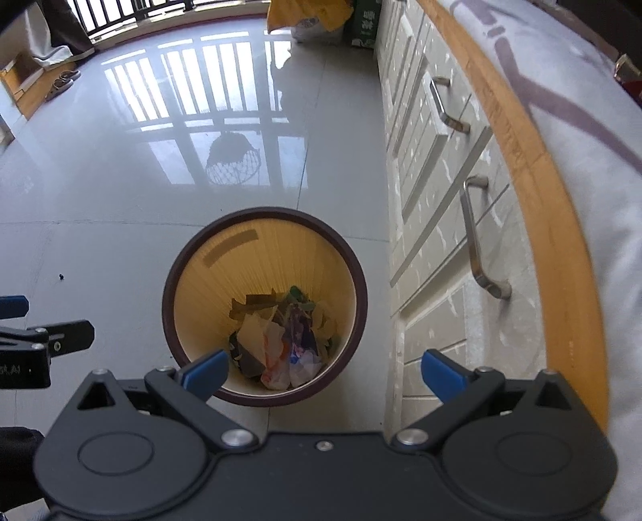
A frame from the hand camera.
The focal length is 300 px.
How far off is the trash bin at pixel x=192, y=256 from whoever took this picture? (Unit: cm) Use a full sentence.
The distance between the camera and the trash bin at pixel x=192, y=256 comes out to 35.4 centimetres.
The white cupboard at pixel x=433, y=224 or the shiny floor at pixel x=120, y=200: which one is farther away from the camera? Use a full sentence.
Of the white cupboard at pixel x=433, y=224 and the shiny floor at pixel x=120, y=200, the one with the larger depth is the shiny floor.
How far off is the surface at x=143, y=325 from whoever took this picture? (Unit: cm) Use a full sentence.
The estimated depth of the surface at x=143, y=325 from the camera is 55.5 centimetres.
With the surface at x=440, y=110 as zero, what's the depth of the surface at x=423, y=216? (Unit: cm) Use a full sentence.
Compared with the surface at x=440, y=110, the surface at x=423, y=216 is farther from the lens by 11.6 centimetres.
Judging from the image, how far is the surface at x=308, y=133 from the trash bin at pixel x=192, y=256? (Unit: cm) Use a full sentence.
Measured point to point, the surface at x=308, y=133 and the trash bin at pixel x=192, y=256 are 59.1 centimetres apart.
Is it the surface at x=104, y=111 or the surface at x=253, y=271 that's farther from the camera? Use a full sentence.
Of the pair the surface at x=104, y=111 and the surface at x=253, y=271, the one farther out is the surface at x=104, y=111.
